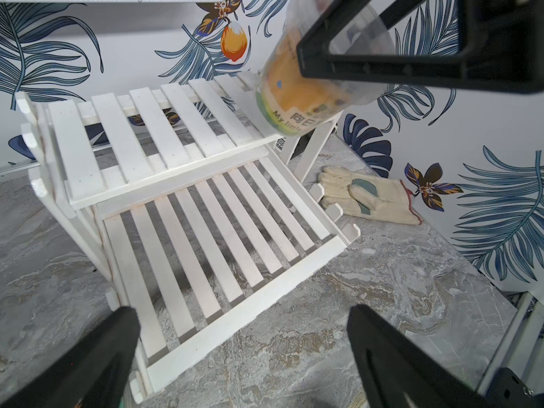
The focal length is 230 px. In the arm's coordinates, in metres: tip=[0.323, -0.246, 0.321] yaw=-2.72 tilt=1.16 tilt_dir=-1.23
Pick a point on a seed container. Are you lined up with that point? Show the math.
Seed container: pixel (297, 100)
Spot straight below the gripper: (204, 370)
Error right in the image ≈ 0.034 m
Error up in the image ≈ 0.127 m
Image right, in the arm's axes = (cos(yaw), sin(yaw)) = (cos(-2.72), sin(-2.72)) = (-0.912, -0.409)
Image up, in the arm's axes = (-sin(yaw), cos(yaw)) = (0.409, -0.912)
Move = error right × image right + error up × image up = 0.034 × (-0.912, -0.409) + 0.127 × (0.409, -0.912) = (0.021, -0.130) m
New position = tip + move = (0.323, -0.246) + (0.021, -0.130) = (0.344, -0.376) m
Distance to move = √(0.021² + (-0.130)²) = 0.132 m
Lined up (within 0.02 m)? 0.132 ≥ 0.02, so no
